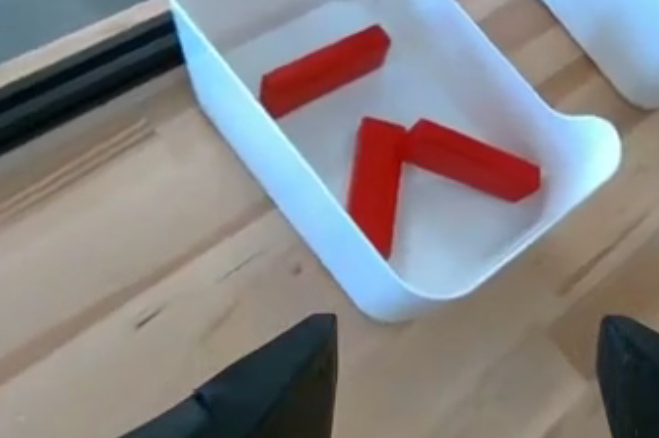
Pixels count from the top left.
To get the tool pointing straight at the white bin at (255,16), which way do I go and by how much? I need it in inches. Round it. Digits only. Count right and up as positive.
-4, +2

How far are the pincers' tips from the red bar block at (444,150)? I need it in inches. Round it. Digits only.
9

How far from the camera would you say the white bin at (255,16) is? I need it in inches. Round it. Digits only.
14

